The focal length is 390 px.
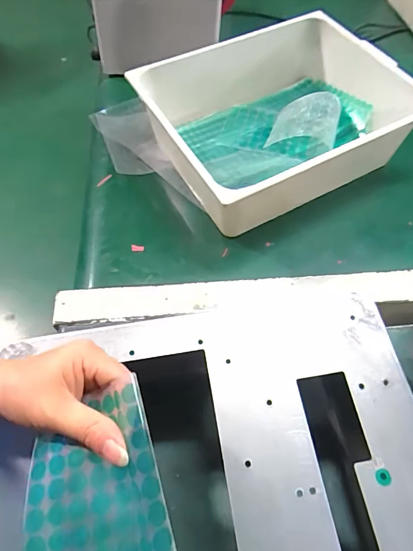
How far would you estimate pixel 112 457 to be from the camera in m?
0.229

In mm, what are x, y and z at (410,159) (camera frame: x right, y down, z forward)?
(338, -192, 635)

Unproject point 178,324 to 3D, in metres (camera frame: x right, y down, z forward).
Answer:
(-0.025, 0.044, 0.355)

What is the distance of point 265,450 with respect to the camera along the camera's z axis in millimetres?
307

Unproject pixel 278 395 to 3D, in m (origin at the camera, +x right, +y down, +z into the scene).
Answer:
(0.060, 0.099, 0.325)

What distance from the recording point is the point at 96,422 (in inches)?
9.37

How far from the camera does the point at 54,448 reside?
249 millimetres

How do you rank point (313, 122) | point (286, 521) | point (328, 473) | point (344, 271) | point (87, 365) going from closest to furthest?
point (87, 365), point (286, 521), point (328, 473), point (344, 271), point (313, 122)

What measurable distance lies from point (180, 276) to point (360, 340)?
25.1 centimetres

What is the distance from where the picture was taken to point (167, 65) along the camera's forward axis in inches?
22.55

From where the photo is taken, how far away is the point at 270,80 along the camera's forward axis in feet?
2.179

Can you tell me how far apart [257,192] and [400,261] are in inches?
9.32

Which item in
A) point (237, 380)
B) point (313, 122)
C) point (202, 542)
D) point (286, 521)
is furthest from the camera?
point (313, 122)

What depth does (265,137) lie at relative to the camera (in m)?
0.619

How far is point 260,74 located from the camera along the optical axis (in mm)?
646

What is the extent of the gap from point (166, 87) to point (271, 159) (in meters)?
0.207

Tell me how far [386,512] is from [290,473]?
0.074 metres

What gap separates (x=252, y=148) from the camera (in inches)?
23.94

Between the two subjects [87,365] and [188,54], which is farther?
[188,54]

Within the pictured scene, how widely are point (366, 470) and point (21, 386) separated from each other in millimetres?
257

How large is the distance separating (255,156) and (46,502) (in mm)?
517

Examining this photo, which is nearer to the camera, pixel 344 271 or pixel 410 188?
pixel 344 271

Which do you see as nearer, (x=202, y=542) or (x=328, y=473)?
(x=202, y=542)
